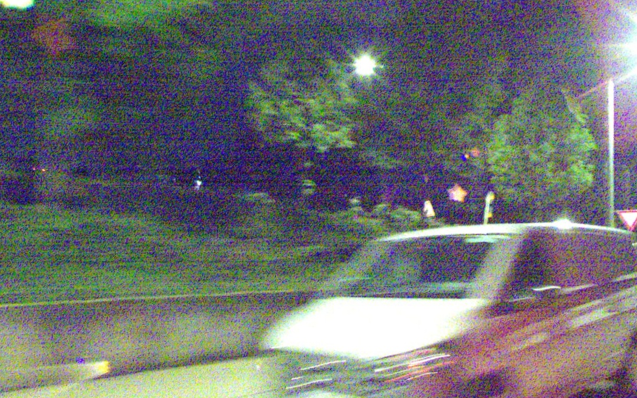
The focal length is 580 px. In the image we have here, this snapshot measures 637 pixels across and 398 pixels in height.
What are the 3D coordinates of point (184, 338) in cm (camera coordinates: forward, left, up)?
(759, 180, -179)

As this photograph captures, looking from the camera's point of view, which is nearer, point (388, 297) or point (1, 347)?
point (388, 297)

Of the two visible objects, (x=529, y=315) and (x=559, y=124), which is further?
(x=559, y=124)

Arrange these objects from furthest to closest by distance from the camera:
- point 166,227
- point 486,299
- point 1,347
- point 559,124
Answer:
point 559,124
point 166,227
point 1,347
point 486,299

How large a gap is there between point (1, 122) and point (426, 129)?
390 inches

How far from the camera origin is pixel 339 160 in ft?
187

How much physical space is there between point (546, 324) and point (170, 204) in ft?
27.5

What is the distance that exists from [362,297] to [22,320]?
387 centimetres

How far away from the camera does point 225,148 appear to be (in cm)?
5779

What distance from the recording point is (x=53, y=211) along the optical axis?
26.9ft

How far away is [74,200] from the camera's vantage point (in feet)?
33.7

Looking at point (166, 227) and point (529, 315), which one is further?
point (166, 227)

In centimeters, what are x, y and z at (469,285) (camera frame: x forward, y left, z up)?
(471, -120, -67)

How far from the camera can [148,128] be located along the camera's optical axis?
987 centimetres

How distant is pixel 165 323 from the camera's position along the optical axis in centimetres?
737

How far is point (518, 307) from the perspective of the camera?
15.6 feet

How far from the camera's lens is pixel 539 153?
24.9 metres

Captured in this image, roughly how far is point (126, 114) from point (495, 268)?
6614mm

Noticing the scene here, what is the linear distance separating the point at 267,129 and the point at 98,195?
467 inches

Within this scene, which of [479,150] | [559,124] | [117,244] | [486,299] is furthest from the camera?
[559,124]

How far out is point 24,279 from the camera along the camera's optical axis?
691 centimetres

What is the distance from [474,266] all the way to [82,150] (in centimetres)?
783

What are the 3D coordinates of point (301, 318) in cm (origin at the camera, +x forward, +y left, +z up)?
(496, 15, -100)
